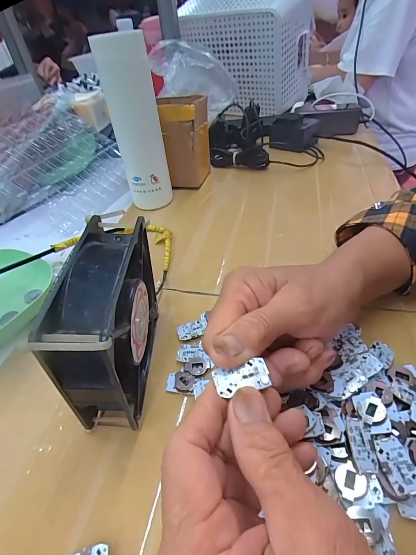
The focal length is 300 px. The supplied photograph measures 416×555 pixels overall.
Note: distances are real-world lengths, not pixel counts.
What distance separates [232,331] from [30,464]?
0.183 metres

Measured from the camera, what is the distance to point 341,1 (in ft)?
3.438

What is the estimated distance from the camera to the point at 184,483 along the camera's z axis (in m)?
0.113

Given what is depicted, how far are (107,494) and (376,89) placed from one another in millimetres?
985

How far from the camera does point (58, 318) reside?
168 millimetres

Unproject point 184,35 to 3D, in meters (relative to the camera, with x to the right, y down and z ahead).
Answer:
(-0.058, -0.582, 0.716)

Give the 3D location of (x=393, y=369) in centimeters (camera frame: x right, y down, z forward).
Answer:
(14.7, 7.3, 23.6)

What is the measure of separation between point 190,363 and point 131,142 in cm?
32.7

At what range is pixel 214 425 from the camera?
0.139m

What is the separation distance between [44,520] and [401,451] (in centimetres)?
23.2

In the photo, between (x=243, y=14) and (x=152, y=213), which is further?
(x=243, y=14)

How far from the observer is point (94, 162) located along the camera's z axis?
0.526 meters

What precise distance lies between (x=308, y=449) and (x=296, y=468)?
44 mm

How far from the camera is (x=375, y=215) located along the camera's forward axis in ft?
0.941

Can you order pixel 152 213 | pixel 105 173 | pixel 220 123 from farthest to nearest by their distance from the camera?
pixel 220 123, pixel 105 173, pixel 152 213

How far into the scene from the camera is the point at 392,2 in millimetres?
656

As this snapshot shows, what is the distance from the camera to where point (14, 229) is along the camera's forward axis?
44.1 centimetres

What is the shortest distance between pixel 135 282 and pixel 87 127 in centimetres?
48.3

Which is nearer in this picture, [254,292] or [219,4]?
[254,292]

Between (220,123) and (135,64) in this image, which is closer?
(135,64)

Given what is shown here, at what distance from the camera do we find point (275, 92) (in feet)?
2.372

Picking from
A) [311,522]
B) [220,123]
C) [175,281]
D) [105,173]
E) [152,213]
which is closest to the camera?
[311,522]

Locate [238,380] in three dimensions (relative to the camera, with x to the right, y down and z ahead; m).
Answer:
(0.016, 0.055, 0.159)
